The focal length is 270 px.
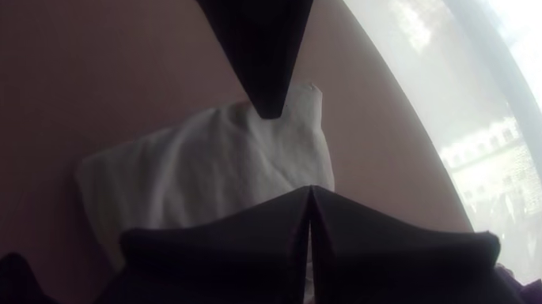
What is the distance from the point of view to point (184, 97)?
0.260m

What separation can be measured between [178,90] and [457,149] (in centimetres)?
57.3

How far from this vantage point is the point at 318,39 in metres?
0.383

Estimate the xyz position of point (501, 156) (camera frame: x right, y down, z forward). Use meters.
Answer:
(0.494, 0.026, 0.435)

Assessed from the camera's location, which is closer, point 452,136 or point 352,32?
point 352,32

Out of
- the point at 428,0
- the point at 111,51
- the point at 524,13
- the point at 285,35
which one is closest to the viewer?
the point at 285,35

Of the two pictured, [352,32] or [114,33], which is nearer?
[114,33]

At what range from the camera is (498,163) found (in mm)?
444

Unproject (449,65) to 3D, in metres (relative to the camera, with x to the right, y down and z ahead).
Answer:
(0.383, -0.184, 0.476)

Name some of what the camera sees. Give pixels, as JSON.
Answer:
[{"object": "shirt", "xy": [209, 163]}]

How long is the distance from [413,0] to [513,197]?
52.0 centimetres

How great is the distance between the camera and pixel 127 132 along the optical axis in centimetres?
22.3

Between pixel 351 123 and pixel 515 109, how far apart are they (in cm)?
40.0

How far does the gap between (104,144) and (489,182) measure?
0.691 m

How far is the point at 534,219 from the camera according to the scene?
0.389 m

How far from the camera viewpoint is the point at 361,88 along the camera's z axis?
38.3cm

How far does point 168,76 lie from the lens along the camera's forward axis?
25.9 centimetres

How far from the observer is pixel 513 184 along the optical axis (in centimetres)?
42.4
